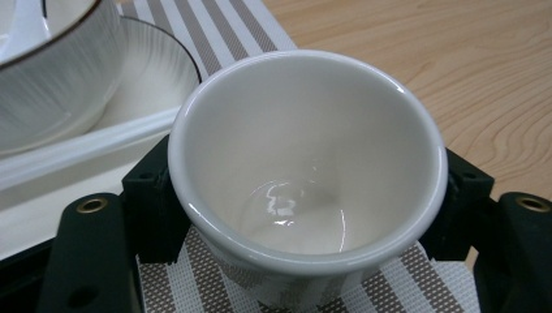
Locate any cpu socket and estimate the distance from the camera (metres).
I can't find the cpu socket in this picture.
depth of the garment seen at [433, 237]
This photo doesn't show any garment.
Find a small white cup and give the pixel.
[306, 176]
